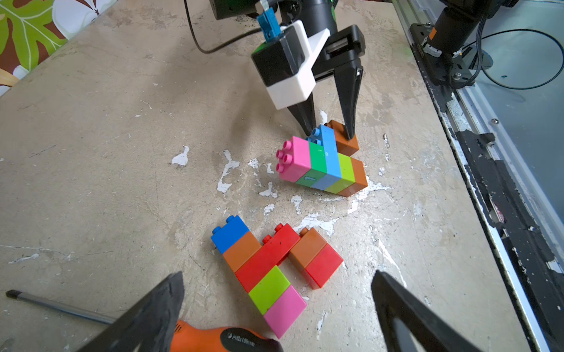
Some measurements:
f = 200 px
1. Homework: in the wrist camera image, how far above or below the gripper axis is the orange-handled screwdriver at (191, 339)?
down by 9.0 cm
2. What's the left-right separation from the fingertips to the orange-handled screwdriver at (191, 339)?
left by 6.9 cm
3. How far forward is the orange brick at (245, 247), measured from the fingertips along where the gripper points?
about 7.0 cm
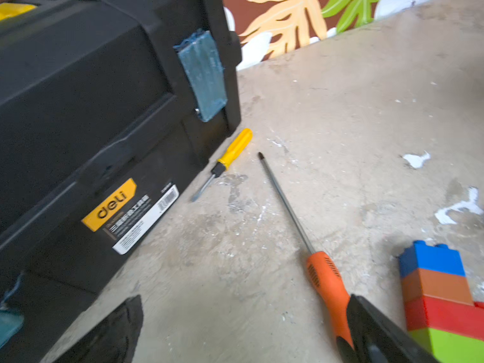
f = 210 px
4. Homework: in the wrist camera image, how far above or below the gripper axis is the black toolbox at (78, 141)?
up by 4.7 cm
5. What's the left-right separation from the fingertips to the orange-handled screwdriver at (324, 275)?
right by 6.5 cm
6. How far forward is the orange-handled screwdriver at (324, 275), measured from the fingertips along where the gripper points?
about 6.6 cm
